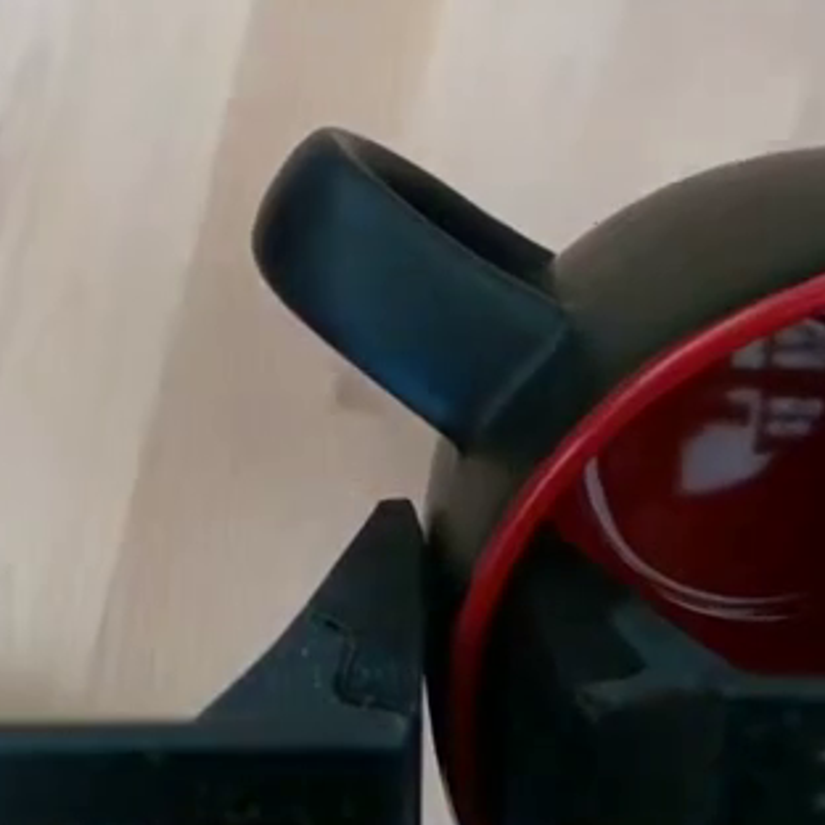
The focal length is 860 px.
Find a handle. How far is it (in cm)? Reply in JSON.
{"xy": [392, 268], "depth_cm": 8.2}
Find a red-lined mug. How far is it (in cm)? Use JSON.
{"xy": [823, 392], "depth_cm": 12.2}
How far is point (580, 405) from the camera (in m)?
0.07
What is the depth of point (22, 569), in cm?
23.3
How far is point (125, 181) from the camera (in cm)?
22.9
